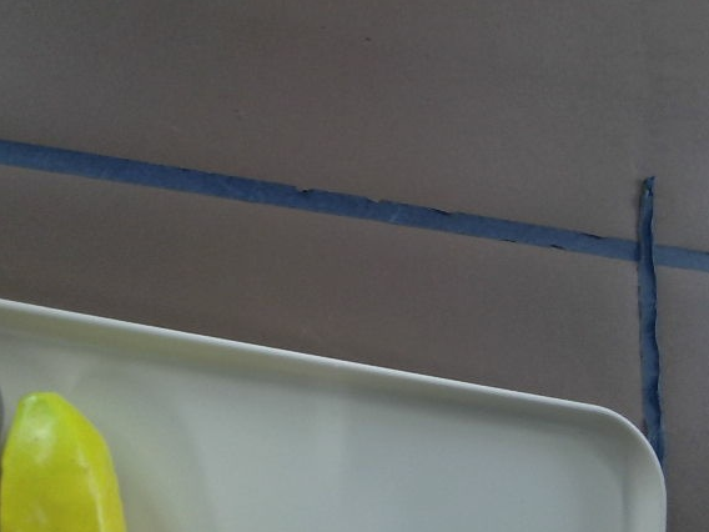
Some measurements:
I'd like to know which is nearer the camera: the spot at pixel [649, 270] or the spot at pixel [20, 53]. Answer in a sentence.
Comparing the spot at pixel [649, 270] and the spot at pixel [20, 53], the smaller distance from the camera belongs to the spot at pixel [20, 53].
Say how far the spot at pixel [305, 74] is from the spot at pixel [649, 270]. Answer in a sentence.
The vector from the spot at pixel [305, 74] to the spot at pixel [649, 270] has a length of 18.3 centimetres.
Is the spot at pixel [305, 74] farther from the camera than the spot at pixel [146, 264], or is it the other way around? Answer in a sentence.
Depth comparison of the spot at pixel [305, 74] and the spot at pixel [146, 264]: the farther is the spot at pixel [305, 74].
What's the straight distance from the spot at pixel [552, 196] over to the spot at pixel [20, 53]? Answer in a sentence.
The direct distance between the spot at pixel [552, 196] and the spot at pixel [20, 53] works out to 23.3 centimetres.
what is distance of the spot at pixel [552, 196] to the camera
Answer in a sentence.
From the viewpoint of this photo, the spot at pixel [552, 196] is 27.0 centimetres away.
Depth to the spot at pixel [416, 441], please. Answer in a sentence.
The z-distance from the camera to the spot at pixel [416, 441] is 22.6 centimetres.
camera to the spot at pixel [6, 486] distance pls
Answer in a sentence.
The camera sees the spot at pixel [6, 486] at a depth of 16.9 centimetres.
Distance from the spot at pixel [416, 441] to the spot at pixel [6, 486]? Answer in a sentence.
From the spot at pixel [6, 486] to the spot at pixel [416, 441] it is 13.9 centimetres.
